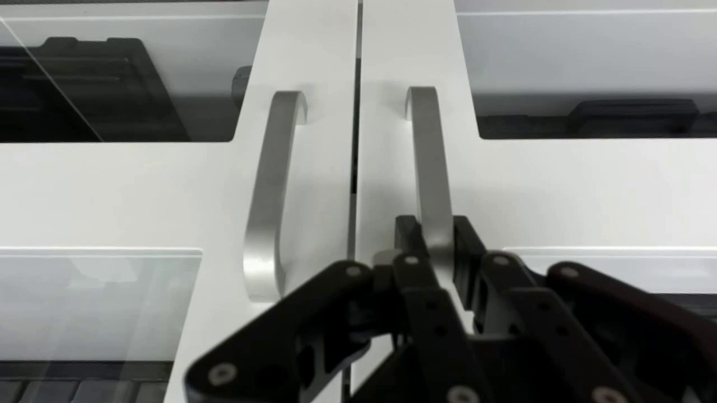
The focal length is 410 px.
Q: Please report the distance between the lens and the surface at 431,337.
A: 86 mm
Q: Check: the surface at 127,175 nearer than 150 mm to camera? (Y/N)
A: N
Q: Is the surface at 452,112 set back farther from the camera than the surface at 178,50? (Y/N)
A: N
Q: Could you estimate how far the surface at 27,170 is from the camera?
A: 213 mm
